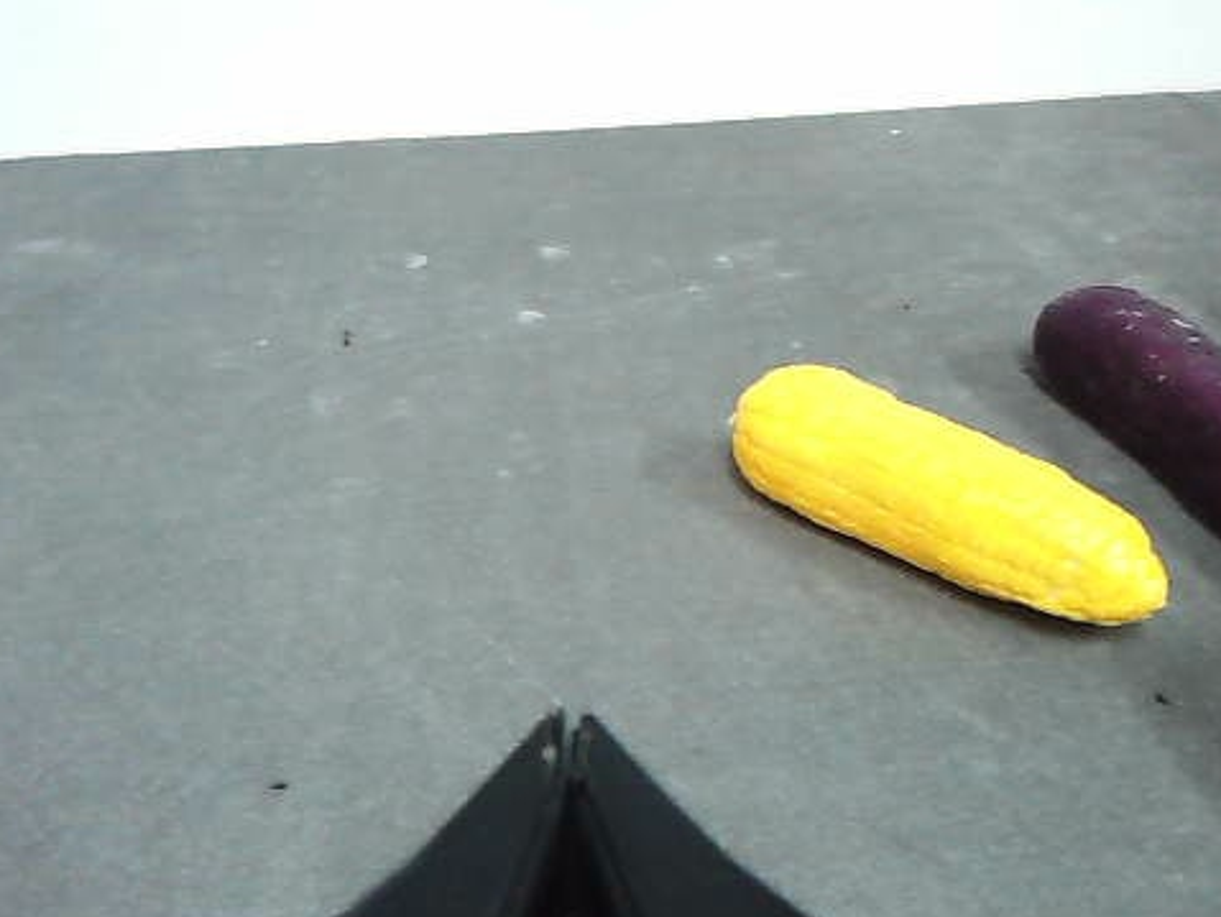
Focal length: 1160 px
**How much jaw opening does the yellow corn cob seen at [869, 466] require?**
0.040 m

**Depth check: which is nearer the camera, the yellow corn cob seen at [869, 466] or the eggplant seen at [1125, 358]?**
the yellow corn cob

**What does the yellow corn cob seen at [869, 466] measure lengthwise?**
0.131 m

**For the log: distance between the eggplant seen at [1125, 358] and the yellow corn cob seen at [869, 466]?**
0.117 m

